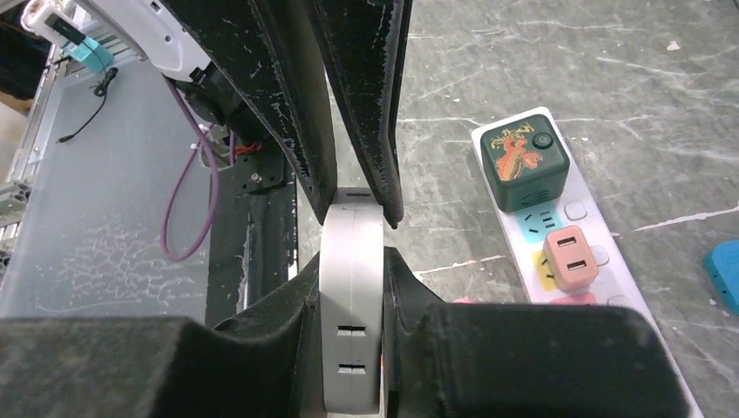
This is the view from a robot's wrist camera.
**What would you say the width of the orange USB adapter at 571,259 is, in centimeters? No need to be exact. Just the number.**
3

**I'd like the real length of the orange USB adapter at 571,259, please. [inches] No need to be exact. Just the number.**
2

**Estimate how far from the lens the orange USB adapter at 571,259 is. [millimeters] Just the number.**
269

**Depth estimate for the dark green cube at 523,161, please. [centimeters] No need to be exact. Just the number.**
29

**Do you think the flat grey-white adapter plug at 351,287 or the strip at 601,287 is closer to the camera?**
flat grey-white adapter plug

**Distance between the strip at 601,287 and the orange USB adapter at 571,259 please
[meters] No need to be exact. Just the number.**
0.05

